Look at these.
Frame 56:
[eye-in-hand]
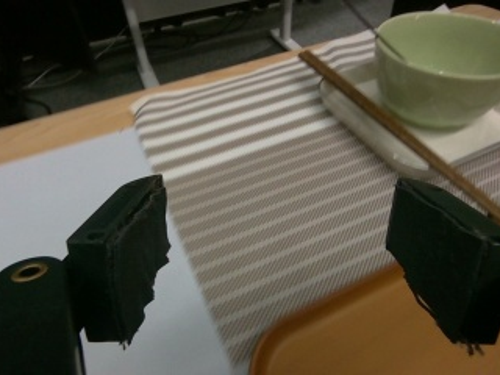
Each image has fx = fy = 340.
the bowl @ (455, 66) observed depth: 32.4cm
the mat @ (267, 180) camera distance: 27.0cm
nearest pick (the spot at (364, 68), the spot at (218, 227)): the spot at (218, 227)
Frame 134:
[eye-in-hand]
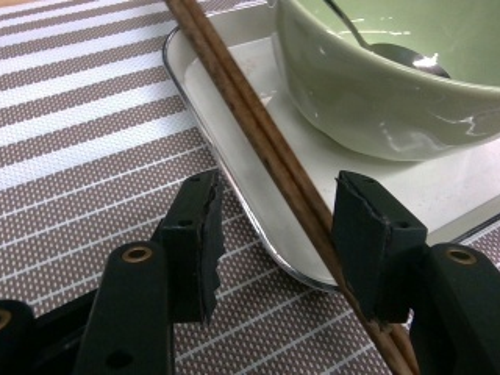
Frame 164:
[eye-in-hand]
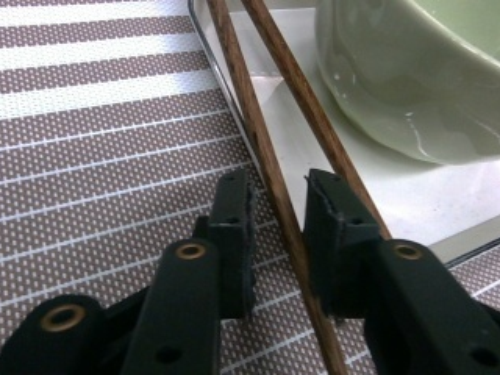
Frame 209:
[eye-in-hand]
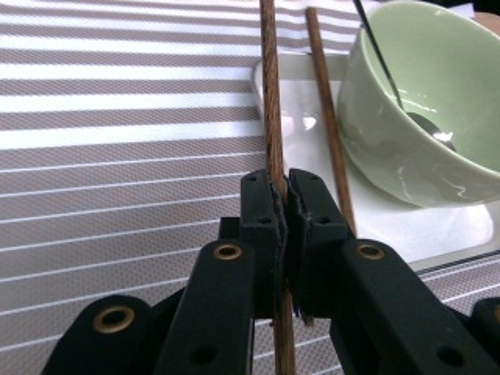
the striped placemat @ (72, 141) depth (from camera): 16.9cm
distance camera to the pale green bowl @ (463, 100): 21.5cm
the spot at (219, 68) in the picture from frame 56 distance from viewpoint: 162.5cm
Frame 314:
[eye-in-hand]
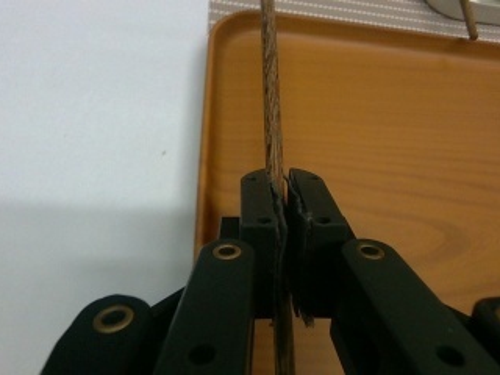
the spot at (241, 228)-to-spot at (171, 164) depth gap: 7.5cm
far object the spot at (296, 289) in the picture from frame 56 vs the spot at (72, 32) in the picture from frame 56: the spot at (72, 32) in the picture from frame 56
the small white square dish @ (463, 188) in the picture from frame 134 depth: 15.4cm
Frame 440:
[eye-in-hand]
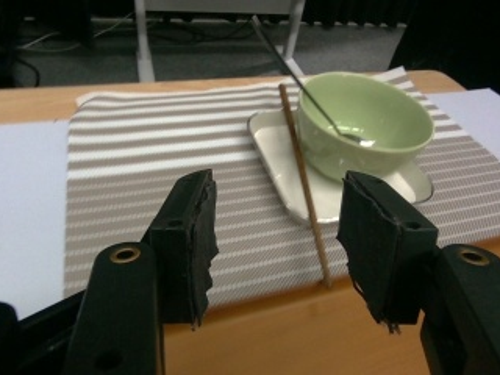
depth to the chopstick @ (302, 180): 29.1cm
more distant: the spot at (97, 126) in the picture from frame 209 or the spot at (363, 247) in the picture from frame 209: the spot at (97, 126) in the picture from frame 209
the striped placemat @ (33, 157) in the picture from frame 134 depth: 14.4cm
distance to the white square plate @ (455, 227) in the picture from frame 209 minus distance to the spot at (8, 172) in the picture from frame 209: 5.3cm
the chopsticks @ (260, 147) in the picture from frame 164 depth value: 11.2cm
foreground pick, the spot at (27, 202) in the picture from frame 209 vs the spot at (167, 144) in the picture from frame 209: the spot at (27, 202) in the picture from frame 209
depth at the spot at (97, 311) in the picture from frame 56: 6.9cm
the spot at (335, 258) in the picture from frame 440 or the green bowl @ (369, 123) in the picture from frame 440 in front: the spot at (335, 258) in the picture from frame 440
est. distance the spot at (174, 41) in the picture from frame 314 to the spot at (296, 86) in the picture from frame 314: 7.8cm
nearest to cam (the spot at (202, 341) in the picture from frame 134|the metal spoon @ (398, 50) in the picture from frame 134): the spot at (202, 341) in the picture from frame 134
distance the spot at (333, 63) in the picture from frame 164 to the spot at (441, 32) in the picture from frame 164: 4.4cm
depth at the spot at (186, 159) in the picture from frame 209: 18.1cm
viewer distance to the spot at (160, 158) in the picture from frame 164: 12.4cm
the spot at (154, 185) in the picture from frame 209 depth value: 16.9cm
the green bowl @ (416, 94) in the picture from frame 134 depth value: 9.3cm
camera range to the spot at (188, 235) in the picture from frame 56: 23.7cm
